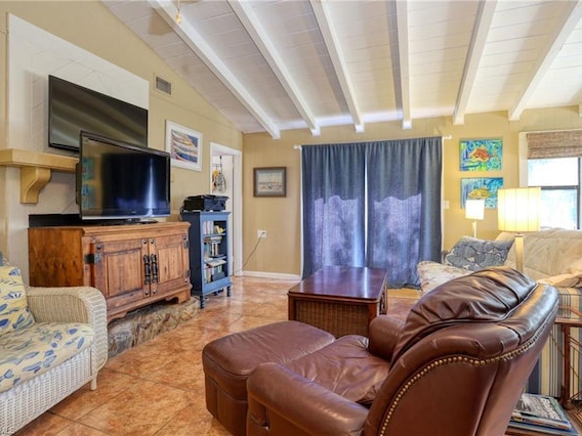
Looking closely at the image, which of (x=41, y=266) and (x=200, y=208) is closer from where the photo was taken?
(x=41, y=266)

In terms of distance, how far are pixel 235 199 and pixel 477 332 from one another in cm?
488

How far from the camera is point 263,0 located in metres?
2.80

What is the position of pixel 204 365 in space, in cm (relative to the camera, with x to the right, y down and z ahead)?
(-44, 76, 166)

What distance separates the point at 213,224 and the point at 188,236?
22.4 inches

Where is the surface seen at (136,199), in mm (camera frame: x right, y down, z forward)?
(-1401, -173, 2957)

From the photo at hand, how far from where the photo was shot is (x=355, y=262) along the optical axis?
15.5 feet

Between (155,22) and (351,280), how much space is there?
10.2 feet

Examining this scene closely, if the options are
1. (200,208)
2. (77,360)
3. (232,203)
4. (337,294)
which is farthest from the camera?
(232,203)

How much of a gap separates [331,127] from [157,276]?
333 cm

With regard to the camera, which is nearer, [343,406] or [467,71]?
[343,406]

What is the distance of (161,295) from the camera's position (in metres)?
2.97

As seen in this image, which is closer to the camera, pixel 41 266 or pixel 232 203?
pixel 41 266

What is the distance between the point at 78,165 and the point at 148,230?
73 cm

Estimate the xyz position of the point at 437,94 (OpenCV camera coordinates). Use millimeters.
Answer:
(1834, -1548, 3986)

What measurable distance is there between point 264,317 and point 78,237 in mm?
1838

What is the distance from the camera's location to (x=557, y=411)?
1468mm

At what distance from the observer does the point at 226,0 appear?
2.73 m

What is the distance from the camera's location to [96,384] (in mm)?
2076

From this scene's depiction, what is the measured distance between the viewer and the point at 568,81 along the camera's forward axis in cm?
350

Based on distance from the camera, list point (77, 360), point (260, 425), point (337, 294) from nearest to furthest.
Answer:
1. point (260, 425)
2. point (77, 360)
3. point (337, 294)

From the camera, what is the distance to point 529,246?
2767 millimetres

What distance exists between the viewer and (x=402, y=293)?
4283 millimetres
